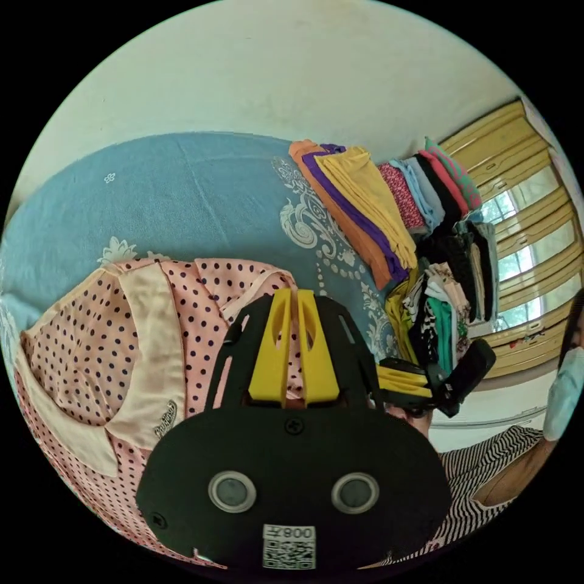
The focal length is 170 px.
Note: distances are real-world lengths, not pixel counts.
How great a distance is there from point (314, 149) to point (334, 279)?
37.0cm

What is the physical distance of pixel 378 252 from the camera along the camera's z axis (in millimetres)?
358

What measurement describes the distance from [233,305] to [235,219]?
14.9 cm

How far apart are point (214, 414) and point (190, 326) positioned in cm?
15.7

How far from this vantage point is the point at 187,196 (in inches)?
8.46

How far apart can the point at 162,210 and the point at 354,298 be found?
38.6cm

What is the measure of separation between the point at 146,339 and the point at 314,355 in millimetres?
184

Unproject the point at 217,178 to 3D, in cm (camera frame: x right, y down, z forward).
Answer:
(-14.3, -21.5, 25.2)

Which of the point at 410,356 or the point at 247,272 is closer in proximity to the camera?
the point at 247,272

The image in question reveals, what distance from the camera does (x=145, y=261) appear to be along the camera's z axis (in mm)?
155

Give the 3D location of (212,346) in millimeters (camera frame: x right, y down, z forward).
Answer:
(-96, 60, 181)

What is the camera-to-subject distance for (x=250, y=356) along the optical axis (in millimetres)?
75

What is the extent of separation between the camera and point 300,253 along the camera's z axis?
0.307 meters

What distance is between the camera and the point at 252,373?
0.069m

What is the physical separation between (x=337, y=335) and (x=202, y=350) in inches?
6.38

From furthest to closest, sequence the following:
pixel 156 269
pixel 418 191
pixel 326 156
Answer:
1. pixel 418 191
2. pixel 326 156
3. pixel 156 269

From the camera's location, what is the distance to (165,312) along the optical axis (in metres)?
0.159

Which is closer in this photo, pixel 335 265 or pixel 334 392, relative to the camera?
pixel 334 392

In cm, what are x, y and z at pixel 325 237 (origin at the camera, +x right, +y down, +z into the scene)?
(6.7, -12.6, 35.7)

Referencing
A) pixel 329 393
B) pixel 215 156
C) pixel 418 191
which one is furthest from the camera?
pixel 418 191

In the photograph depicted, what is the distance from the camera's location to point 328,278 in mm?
328

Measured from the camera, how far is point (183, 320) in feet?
0.563
